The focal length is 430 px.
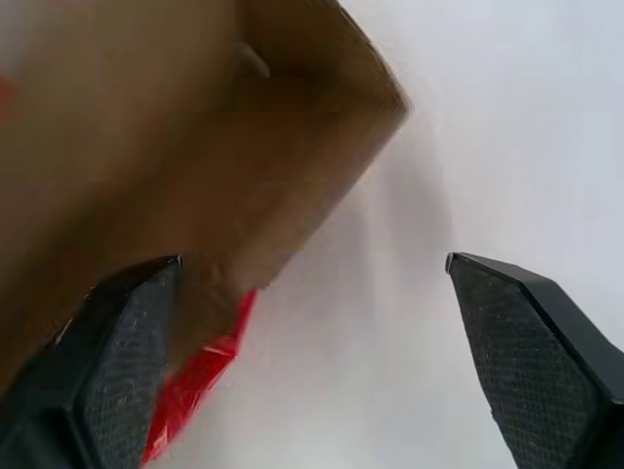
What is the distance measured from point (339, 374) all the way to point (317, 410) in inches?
0.42

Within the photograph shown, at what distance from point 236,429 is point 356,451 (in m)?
0.031

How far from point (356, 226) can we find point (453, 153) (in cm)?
3.7

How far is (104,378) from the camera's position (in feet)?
0.198

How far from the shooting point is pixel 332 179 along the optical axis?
0.327ft

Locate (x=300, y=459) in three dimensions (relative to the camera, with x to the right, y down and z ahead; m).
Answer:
(-0.003, 0.058, 0.110)

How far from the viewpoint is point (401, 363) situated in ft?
0.371

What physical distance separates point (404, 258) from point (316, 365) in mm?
38

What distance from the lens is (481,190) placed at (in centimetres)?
12.5

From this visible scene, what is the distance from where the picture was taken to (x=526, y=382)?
72 mm

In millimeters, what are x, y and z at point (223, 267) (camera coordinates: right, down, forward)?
(-19, 7, 93)

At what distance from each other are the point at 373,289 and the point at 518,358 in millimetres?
48

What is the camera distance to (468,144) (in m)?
0.128

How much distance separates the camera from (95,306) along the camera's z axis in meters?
0.068

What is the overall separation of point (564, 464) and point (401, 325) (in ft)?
0.179

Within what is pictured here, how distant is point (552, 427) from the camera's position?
0.217ft

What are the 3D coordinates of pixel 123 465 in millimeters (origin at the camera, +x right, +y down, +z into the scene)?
(-30, 37, 67)

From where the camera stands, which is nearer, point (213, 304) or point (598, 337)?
point (598, 337)

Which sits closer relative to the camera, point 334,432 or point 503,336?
point 503,336

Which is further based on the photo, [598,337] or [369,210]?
[369,210]

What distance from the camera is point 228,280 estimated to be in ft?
0.307
